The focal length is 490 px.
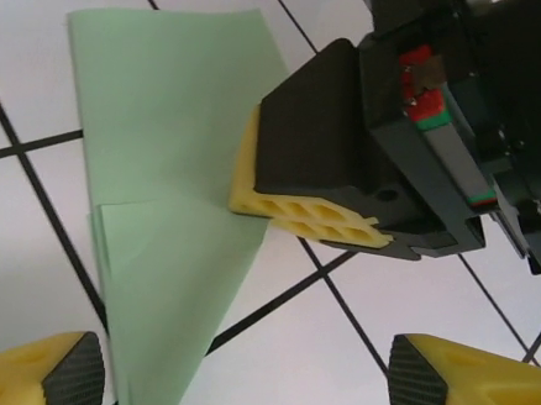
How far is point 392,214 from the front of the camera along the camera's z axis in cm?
14.2

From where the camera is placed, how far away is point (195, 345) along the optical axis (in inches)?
7.18

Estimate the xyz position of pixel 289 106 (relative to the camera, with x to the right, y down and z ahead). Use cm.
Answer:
(0.6, -3.1, 15.9)

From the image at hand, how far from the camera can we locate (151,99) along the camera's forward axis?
0.735 ft

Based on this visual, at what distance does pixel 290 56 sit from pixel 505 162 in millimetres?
206

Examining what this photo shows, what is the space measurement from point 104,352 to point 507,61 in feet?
0.485

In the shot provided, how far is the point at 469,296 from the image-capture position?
0.281m

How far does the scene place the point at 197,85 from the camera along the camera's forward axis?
0.800 feet

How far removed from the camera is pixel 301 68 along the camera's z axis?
16.4 centimetres

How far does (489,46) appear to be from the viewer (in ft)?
0.402

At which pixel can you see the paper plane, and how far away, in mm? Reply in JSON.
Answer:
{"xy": [168, 152], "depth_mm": 216}

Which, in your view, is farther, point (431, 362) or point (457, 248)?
point (457, 248)

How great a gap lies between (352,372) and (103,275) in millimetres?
113

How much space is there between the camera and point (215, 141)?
0.233m

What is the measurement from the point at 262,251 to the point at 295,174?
0.081 m

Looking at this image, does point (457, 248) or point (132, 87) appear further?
point (132, 87)

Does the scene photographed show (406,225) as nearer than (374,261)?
Yes

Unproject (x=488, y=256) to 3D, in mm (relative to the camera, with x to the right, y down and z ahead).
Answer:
(133, 33, 309)
